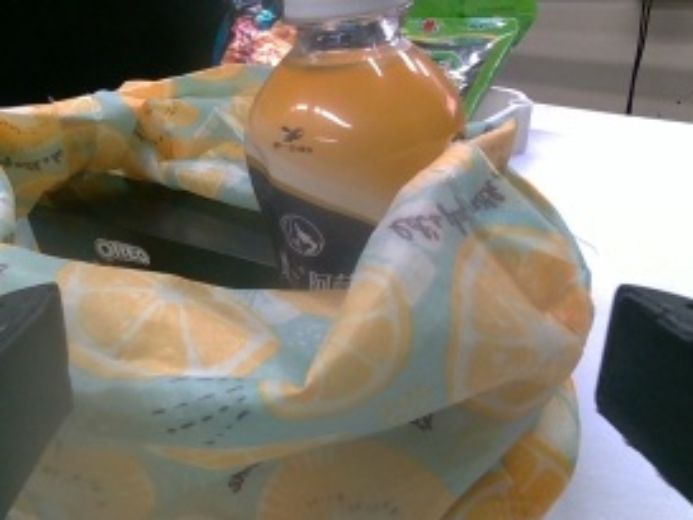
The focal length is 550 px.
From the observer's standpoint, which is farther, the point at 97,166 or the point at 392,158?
the point at 97,166

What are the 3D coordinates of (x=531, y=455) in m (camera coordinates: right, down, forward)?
(0.049, 0.052, 0.153)

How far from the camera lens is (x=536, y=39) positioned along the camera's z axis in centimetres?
152.6

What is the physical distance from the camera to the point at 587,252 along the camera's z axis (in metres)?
0.310

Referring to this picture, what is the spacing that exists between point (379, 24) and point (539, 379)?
0.293ft

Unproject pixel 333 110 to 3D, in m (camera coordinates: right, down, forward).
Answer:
(-0.003, -0.035, 0.132)

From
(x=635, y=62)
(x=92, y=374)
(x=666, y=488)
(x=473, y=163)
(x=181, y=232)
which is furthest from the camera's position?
(x=635, y=62)

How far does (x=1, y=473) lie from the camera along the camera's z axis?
62 mm

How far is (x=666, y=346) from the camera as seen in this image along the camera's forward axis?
8.5 centimetres

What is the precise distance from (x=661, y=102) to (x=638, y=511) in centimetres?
148.2

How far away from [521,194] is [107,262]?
223mm

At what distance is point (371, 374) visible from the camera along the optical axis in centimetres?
10.2

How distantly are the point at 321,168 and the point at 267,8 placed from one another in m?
0.416

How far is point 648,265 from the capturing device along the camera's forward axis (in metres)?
0.299

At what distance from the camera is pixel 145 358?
0.326ft

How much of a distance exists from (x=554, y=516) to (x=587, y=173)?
10.49 inches

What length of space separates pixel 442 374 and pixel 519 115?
13.52 inches

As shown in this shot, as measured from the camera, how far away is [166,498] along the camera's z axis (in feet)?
0.390

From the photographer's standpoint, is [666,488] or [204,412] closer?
[204,412]

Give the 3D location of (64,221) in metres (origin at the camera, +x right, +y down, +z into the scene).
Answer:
(-0.150, -0.020, 0.277)

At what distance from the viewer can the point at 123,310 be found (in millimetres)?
98

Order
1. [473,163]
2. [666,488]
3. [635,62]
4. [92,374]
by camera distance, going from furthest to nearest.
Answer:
[635,62], [666,488], [473,163], [92,374]

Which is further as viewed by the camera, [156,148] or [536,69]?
[536,69]
